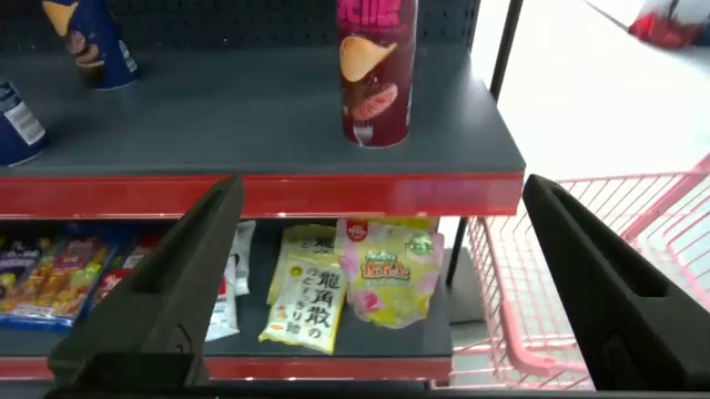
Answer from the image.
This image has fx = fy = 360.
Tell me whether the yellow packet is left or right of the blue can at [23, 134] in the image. right
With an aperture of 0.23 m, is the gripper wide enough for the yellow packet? yep
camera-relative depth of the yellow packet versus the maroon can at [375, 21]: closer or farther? farther
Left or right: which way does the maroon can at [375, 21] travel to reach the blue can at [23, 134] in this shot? left
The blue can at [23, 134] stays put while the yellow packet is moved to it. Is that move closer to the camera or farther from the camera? closer
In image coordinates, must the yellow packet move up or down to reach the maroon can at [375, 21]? up
